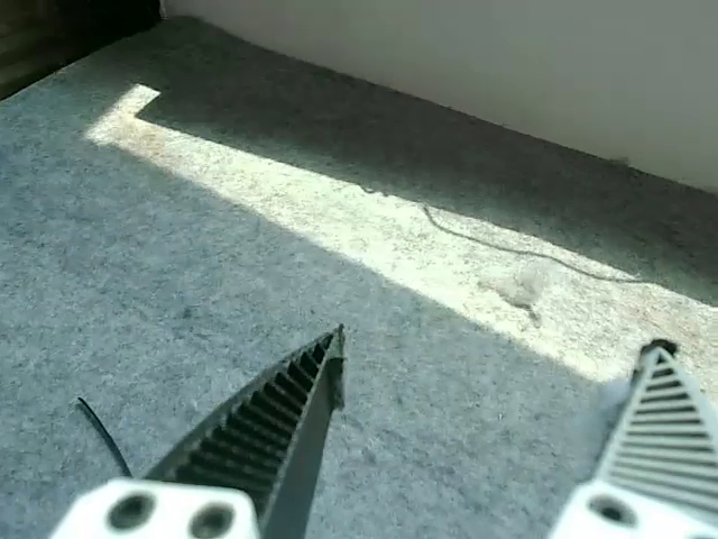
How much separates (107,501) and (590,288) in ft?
0.986

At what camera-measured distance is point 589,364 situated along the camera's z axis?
0.278m

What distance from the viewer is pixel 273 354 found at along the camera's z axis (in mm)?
272

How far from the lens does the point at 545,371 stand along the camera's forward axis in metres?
0.274

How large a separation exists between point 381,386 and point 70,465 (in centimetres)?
14.8

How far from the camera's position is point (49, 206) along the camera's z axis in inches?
13.19

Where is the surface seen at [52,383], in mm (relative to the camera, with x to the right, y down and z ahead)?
(-153, 57, 254)

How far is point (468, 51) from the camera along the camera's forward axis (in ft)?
1.310

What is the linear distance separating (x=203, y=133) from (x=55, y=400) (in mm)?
227

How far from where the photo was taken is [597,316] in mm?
300

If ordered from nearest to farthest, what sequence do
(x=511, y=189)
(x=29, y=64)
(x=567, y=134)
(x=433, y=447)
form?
(x=433, y=447) < (x=511, y=189) < (x=567, y=134) < (x=29, y=64)

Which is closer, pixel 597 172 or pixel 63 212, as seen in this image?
pixel 63 212

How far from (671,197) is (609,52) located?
0.114 meters

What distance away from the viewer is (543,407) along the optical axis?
260 mm

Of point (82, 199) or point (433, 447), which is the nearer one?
point (433, 447)

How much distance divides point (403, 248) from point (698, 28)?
0.764 ft

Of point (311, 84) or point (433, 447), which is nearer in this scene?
point (433, 447)

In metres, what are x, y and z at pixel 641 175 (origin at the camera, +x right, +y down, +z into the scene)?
(0.216, -0.071, 0.389)

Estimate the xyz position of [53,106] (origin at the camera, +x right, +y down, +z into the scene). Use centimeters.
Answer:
(-24.6, -13.1, 40.9)

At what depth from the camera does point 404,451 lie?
0.791 ft

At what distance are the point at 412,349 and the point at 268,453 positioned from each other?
191 millimetres

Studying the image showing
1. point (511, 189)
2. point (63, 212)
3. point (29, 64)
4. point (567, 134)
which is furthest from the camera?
point (29, 64)

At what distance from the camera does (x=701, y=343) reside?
291 millimetres
